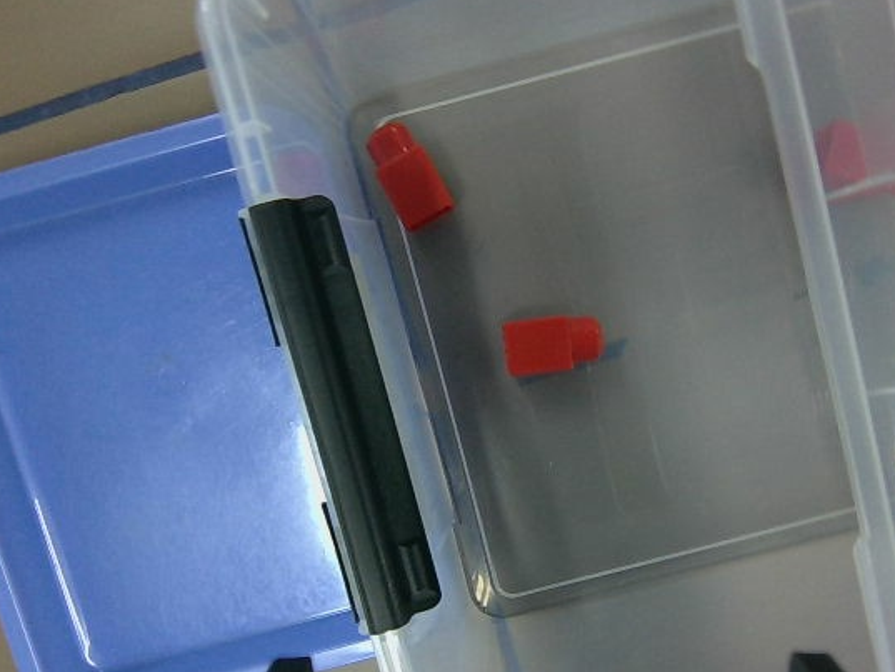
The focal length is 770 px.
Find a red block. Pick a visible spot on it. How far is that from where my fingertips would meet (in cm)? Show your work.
Where the fingertips would meet: at (555, 661), depth ≈ 16.0 cm
Red block: at (419, 197), depth ≈ 43.1 cm
Forward = object depth - fingertip depth = 43.1 - 16.0 = 27.1 cm
Right of the fingertips ≈ -5.6 cm
Down from the fingertips ≈ -16.1 cm
Straight-line distance = √(forward² + right² + down²) = √(27.1² + (-5.6)² + (-16.1)²) = 32.0 cm
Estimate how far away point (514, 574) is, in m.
0.494
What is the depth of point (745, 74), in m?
0.463
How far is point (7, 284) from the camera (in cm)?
46.5
